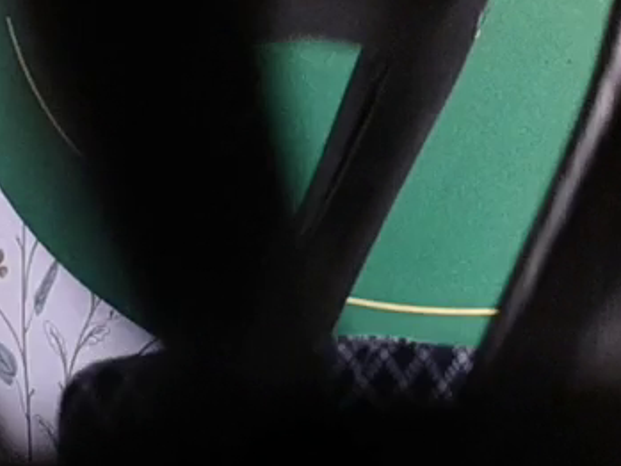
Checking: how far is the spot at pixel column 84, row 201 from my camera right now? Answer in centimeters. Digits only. 22.2
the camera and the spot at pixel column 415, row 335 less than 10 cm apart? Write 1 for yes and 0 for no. 0
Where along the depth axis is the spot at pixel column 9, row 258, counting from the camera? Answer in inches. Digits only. 9.0
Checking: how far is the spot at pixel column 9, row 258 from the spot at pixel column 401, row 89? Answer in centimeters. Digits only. 19.5
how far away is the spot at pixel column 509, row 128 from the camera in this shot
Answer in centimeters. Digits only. 19.7
